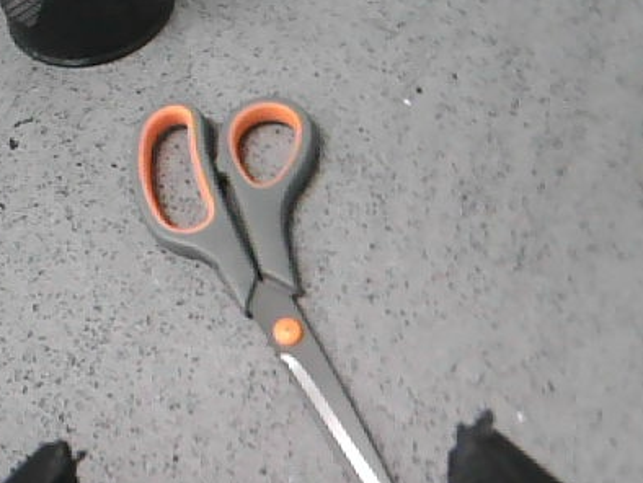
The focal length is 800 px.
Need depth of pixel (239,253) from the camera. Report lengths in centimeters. 29.7 cm or so.
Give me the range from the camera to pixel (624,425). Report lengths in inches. It's roughly 10.4 in from the lens.
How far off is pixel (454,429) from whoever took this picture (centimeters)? Estimated at 26.5 cm.
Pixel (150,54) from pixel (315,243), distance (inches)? Around 5.3 in, point to point.
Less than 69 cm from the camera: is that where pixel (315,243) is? yes
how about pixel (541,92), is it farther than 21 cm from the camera yes
